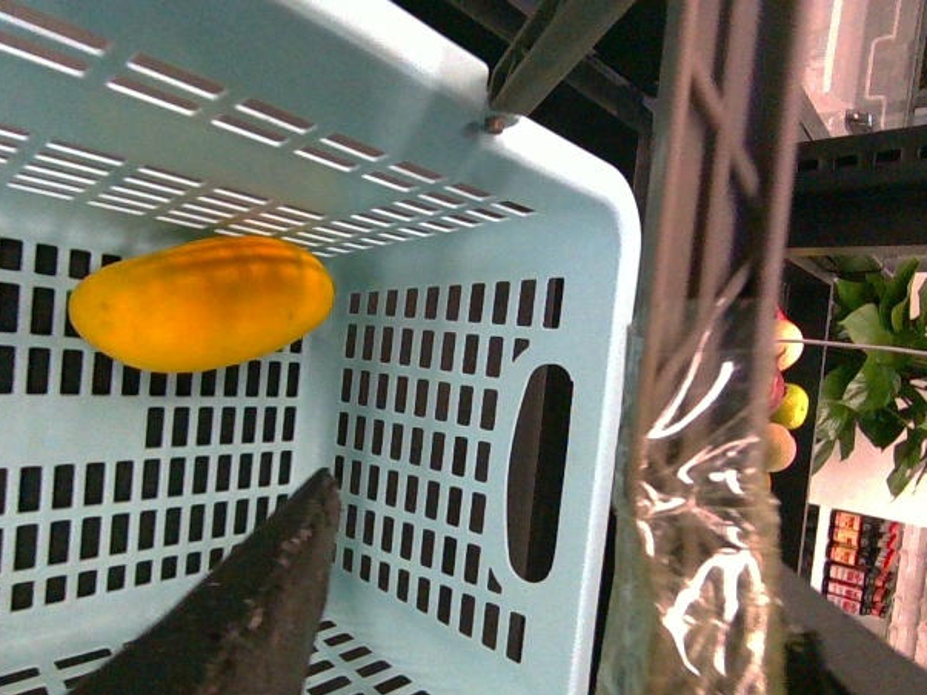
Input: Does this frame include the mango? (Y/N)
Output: Y
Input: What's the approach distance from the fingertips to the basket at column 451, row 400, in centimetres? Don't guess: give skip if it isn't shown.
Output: ~20.3 centimetres
